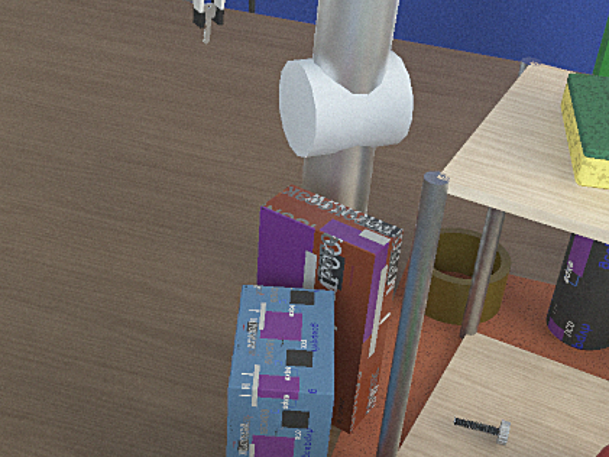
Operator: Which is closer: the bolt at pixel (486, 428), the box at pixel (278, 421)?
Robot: box
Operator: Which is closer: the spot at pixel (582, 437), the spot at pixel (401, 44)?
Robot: spot at pixel (582, 437)
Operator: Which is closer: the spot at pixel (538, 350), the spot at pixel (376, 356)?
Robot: spot at pixel (376, 356)
